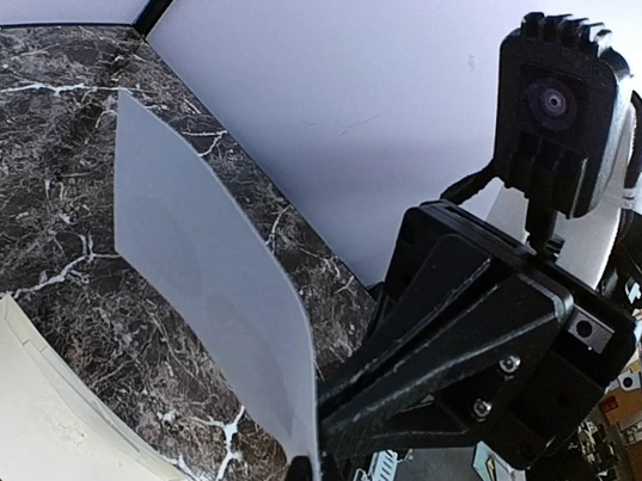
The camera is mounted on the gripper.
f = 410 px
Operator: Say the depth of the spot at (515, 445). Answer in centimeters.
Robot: 12.5 cm
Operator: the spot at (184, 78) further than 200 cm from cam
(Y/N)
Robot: N
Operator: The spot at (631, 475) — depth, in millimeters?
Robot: 3541 mm
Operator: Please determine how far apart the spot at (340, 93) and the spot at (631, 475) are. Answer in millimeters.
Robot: 5803 mm
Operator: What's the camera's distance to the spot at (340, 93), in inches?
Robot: 27.2 in
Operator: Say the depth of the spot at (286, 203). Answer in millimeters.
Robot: 703 mm
